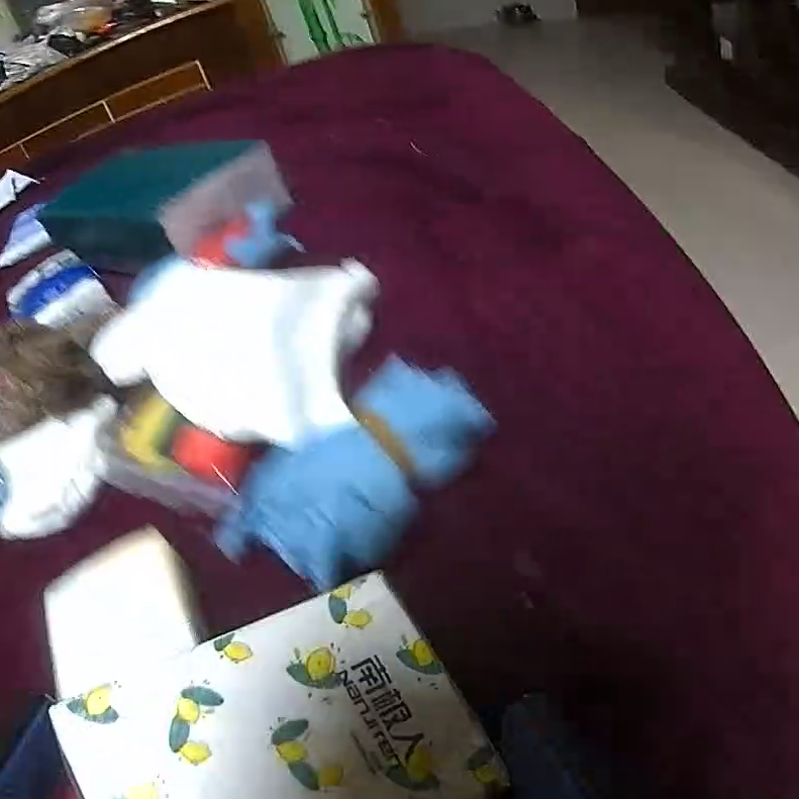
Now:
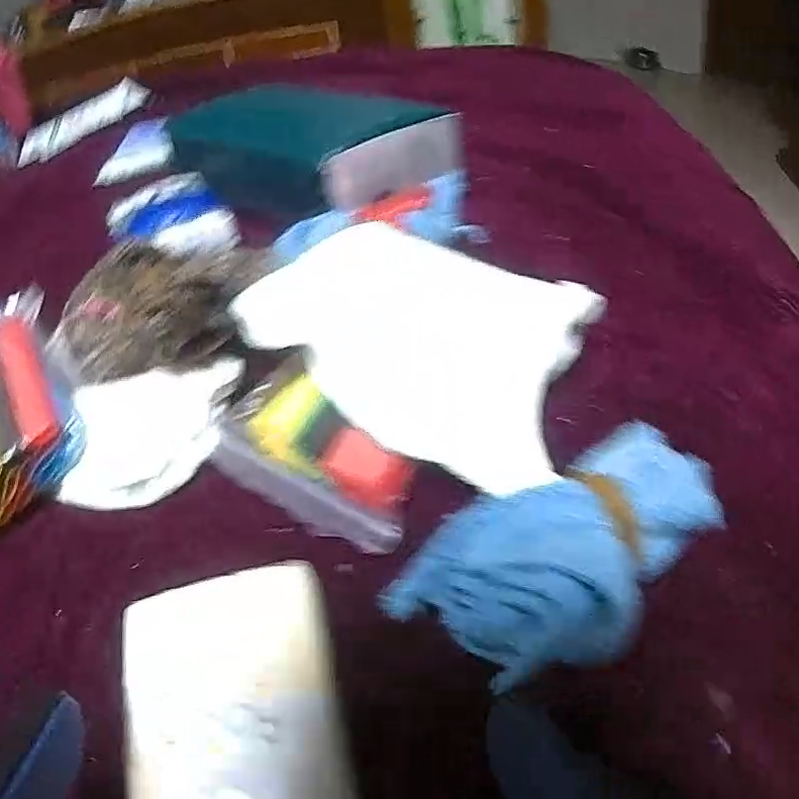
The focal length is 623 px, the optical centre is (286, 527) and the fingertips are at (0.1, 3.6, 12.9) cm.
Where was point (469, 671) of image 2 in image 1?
[298, 583]
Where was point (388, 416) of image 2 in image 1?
[211, 412]
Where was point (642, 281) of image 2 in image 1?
[456, 241]
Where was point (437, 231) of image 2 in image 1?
[260, 252]
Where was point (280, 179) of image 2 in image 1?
[133, 238]
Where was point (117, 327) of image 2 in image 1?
[13, 394]
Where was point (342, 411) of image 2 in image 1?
[186, 417]
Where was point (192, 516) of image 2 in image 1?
[97, 524]
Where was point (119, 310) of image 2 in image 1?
[12, 381]
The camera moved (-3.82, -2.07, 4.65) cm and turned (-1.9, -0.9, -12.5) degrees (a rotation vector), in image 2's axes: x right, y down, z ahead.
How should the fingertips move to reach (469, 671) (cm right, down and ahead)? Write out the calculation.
In image 1: (298, 583)
Lens distortion: small
With the camera's turn undone = (298, 583) rotated by (1.9, 0.9, 12.5) degrees = (298, 565)
Disparity in x = 298 - 469 = -171 px
Pixels from centre = 298 - 286 = 12 px
Depth = (focal length × move right - pixels from centre × move ahead) / disparity = (623 × (-3.82) - 12 × 4.65) / (-171) = (-2379.86 - 55.8) / (-171) = -2435.66 / (-171) = 14.2 cm
Right of the camera ≈ 4.4 cm
Down from the camera ≈ 3.5 cm
From the fingertips = (right, down, depth) - fingertips = (4.4, 3.5, 14.2) - (0.1, 3.6, 12.9) = (4.3, -0.1, 1.3) cm
Between the fingers? maybe
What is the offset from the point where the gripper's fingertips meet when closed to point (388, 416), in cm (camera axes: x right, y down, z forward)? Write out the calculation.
In image 1: (211, 412)
Lens distortion: small
With the camera's turn undone = (211, 412) rotated by (1.9, 0.9, 12.5) degrees = (249, 378)
Disparity in x = 249 - 388 = -139 px
Pixels from centre = 249 - 286 = -37 px
Depth = (focal length × move right - pixels from centre × move ahead) / disparity = (623 × (-3.82) - (-37) × 4.65) / (-139) = (-2379.86 - (-172.05)) / (-139) = -2207.81 / (-139) = 15.9 cm
Right of the camera = (x - centre x) × depth / focal length = (388 - 286) × 15.9 / 623 = 2.6 cm
Down from the camera = (y - centre y) × depth / focal length = (416 - 527) × 15.9 / 623 = -2.8 cm
From the fingertips = (right, down, depth) - fingertips = (2.6, -2.8, 15.9) - (0.1, 3.6, 12.9) = (2.5, -6.4, 3.0) cm
Between the fingers? no
